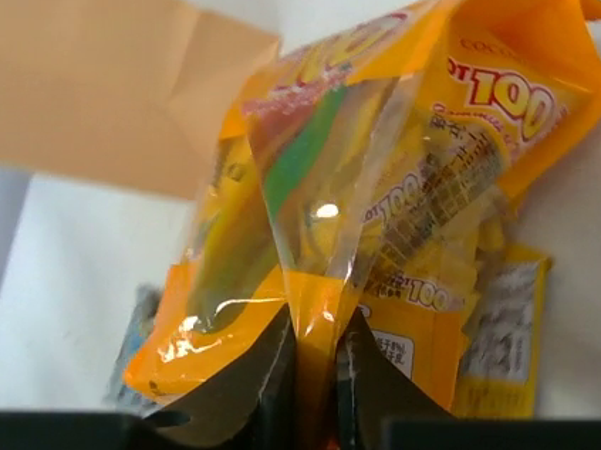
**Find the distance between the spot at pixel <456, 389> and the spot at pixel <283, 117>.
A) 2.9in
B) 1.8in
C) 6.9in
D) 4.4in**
D)

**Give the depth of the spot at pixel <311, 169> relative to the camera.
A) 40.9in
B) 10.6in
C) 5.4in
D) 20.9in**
C)

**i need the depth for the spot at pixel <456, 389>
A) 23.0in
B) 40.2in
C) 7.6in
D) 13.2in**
C)

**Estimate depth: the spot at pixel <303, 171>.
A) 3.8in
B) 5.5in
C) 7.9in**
B)

